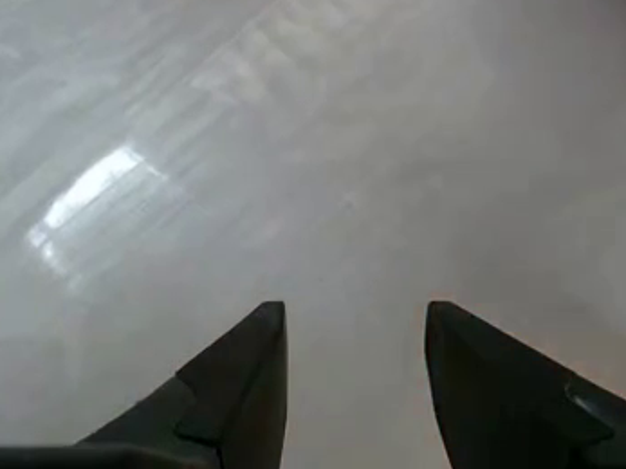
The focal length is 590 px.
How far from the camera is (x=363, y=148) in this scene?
223mm

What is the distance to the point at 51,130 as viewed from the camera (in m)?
0.190

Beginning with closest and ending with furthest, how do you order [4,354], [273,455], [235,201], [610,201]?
1. [273,455]
2. [4,354]
3. [235,201]
4. [610,201]

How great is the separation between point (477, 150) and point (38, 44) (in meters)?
0.168

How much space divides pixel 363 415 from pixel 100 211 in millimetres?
116

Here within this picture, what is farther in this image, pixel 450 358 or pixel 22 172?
pixel 22 172

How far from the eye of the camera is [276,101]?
215 millimetres

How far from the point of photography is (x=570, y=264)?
0.806ft

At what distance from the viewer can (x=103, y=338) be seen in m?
0.187

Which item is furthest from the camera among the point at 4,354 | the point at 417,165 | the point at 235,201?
the point at 417,165

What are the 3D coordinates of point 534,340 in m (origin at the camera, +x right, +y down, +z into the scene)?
(0.089, 0.042, 0.236)

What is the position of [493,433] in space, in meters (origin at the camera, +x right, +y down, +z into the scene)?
(0.023, 0.026, 0.076)

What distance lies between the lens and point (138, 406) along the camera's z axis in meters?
0.068

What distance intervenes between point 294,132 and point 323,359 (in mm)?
83

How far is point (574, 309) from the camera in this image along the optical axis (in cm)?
24.3

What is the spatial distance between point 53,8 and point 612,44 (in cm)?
23.7

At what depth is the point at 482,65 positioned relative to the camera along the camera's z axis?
9.64 inches

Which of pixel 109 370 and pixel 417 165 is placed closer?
pixel 109 370

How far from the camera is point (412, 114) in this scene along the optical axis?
0.761ft

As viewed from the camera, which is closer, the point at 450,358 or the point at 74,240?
the point at 450,358

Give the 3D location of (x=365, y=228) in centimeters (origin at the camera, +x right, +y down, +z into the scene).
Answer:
(1.9, -0.2, 21.9)

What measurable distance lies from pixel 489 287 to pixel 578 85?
10.3cm

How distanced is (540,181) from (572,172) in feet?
0.058
